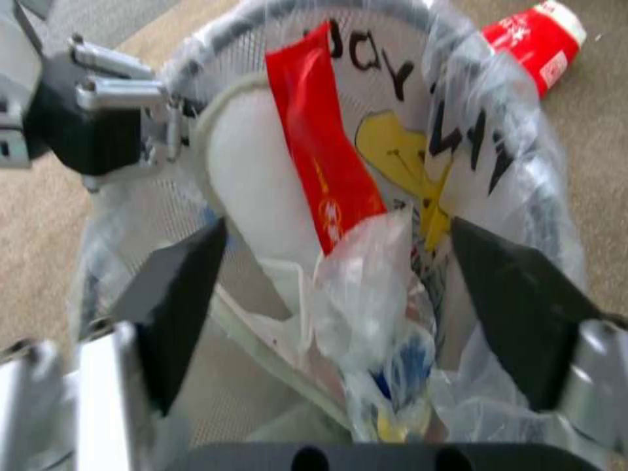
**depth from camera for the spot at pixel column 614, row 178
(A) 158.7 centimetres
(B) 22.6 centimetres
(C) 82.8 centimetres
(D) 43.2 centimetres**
D

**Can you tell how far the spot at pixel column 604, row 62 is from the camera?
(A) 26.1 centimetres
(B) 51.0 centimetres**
B

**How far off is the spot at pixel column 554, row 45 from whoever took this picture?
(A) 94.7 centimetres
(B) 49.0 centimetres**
B

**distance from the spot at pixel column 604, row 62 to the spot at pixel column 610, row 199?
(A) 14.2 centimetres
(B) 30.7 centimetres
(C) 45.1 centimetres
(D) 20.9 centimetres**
D

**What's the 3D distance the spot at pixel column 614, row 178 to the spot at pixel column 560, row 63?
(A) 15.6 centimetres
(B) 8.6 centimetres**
A

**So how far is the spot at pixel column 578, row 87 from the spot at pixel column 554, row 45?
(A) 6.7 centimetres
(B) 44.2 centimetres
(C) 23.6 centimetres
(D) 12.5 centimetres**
A

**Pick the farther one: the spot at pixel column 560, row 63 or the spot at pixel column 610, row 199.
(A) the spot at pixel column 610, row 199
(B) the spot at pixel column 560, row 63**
B

